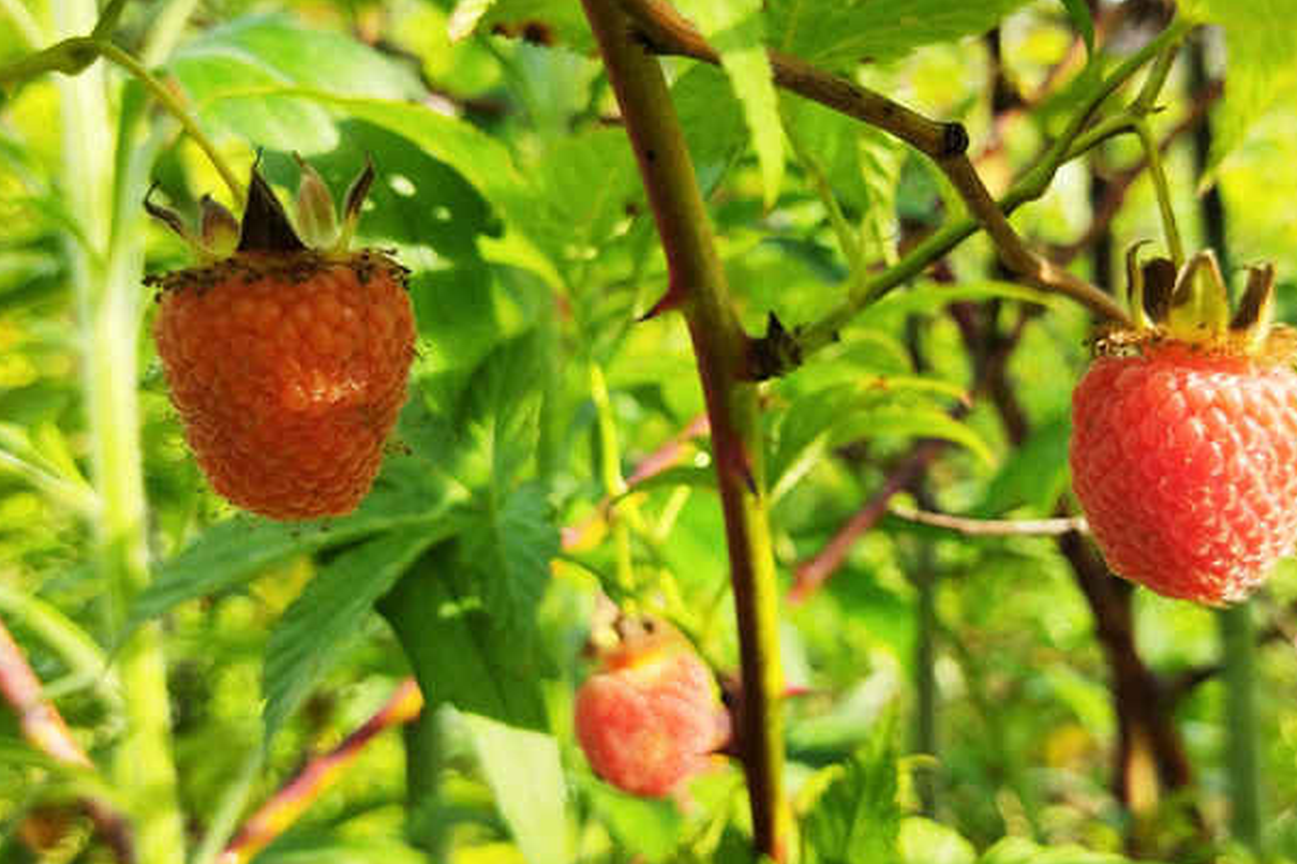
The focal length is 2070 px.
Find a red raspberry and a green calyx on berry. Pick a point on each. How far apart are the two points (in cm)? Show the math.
Red raspberry: at (286, 354), depth ≈ 15.5 cm
Green calyx on berry: at (273, 219), depth ≈ 16.0 cm
Gap across the image ≈ 1.1 cm
Depth gap = 16.0 − 15.5 = 0.5 cm
Straight-line distance = √(gap across the image² + depth gap²) = √(1.1² + 0.5²) = 1.2 cm
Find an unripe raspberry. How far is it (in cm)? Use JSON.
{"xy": [650, 714], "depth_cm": 20.5}
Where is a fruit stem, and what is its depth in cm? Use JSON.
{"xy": [723, 406], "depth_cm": 14.4}
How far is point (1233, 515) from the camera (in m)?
0.168
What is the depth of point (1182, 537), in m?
0.166
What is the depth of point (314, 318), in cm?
15.6
